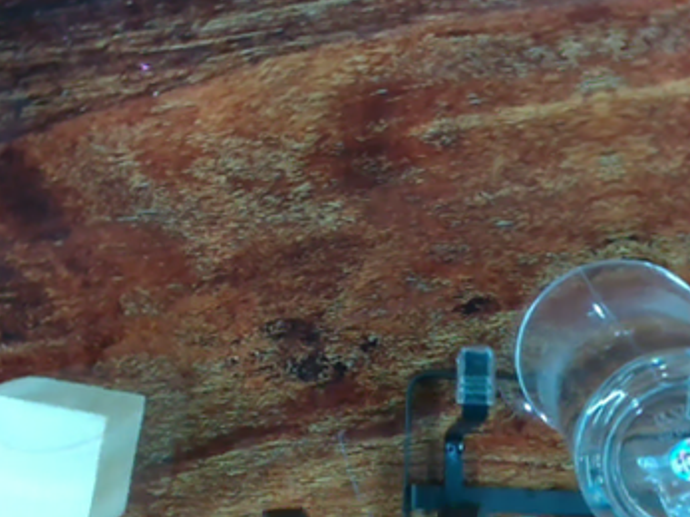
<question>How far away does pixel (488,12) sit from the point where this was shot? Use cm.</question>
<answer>approximately 44.0 cm</answer>
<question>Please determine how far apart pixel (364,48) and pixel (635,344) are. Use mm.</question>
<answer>approximately 208 mm</answer>
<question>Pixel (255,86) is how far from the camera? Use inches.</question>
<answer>approximately 17.6 in</answer>
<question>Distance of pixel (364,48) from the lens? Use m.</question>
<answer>approximately 0.444 m</answer>
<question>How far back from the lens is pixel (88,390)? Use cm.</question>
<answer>approximately 43.7 cm</answer>
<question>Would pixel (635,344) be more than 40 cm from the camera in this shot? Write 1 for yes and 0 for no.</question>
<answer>0</answer>
